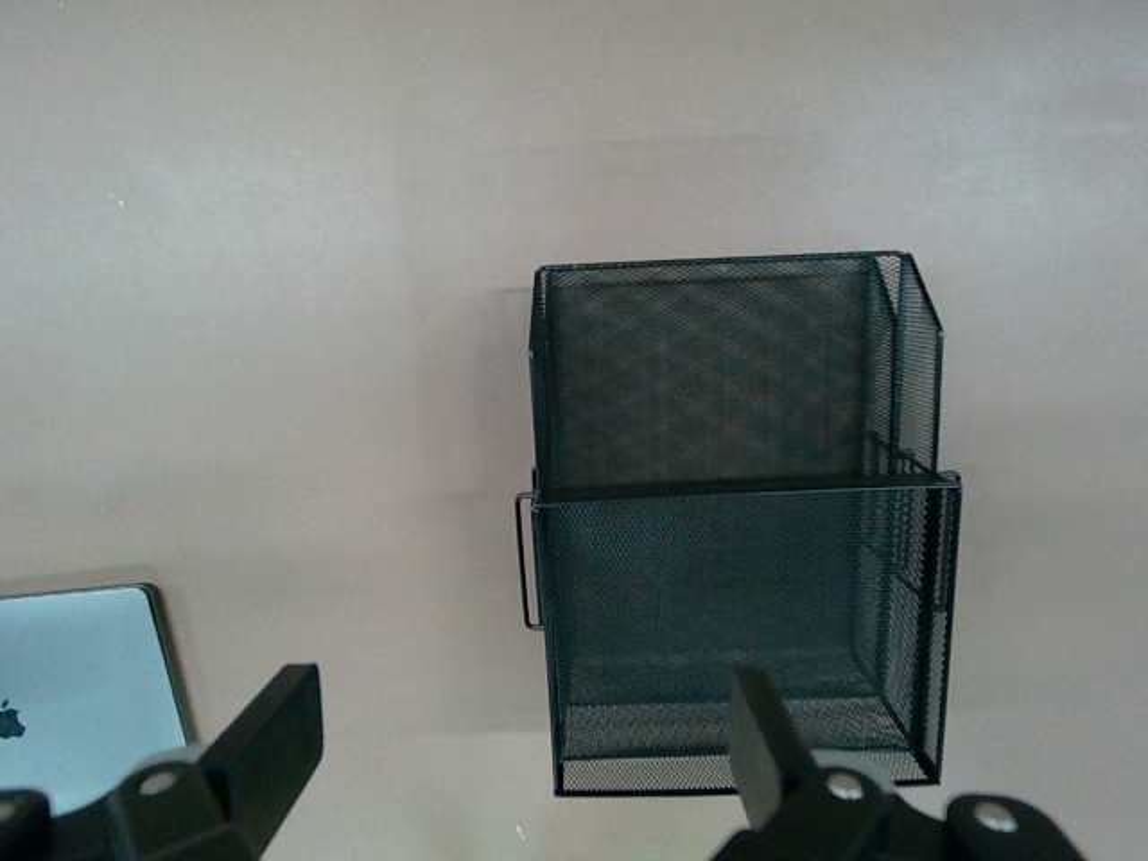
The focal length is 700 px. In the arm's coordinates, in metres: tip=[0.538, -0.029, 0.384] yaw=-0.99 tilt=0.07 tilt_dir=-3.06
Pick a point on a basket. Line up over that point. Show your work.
Basket: pixel (802, 377)
Going straight down, the gripper lands at: (576, 422)
Offset right in the picture ≈ 0.174 m
Offset up in the picture ≈ 0.034 m
Picture right, in the arm's axes = (cos(yaw), sin(yaw)) = (cos(-0.99), sin(-0.99)) = (0.549, -0.836)
Picture up, in the arm's axes = (-sin(yaw), cos(yaw)) = (0.836, 0.549)
Move = offset right × picture right + offset up × picture up = 0.174 × (0.549, -0.836) + 0.034 × (0.836, 0.549) = (0.124, -0.127) m
Goal = tip + move = (0.538, -0.029) + (0.124, -0.127) = (0.662, -0.156) m
Distance to move = √(0.124² + (-0.127)²) = 0.177 m
Lined up to begin with (within 0.02 m)? 0.177 ≥ 0.02, so no
